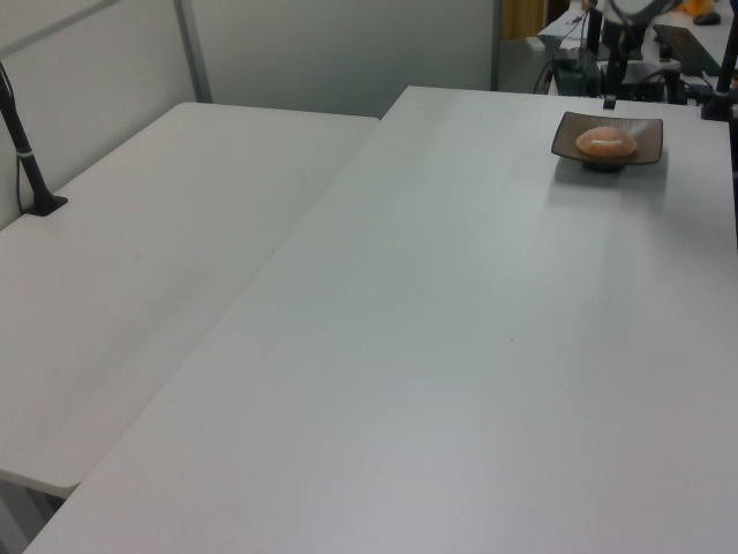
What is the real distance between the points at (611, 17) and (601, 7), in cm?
3.3
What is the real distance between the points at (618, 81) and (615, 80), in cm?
0.7
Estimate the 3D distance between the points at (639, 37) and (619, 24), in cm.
4.2
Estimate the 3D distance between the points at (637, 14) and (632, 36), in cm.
16.6
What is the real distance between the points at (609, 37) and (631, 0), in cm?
18.8
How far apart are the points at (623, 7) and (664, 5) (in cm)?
6.4
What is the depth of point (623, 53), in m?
1.29
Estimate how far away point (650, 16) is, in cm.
110.4
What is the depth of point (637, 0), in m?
1.09
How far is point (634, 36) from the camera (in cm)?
126.6
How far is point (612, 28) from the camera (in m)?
1.27
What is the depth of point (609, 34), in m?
1.28
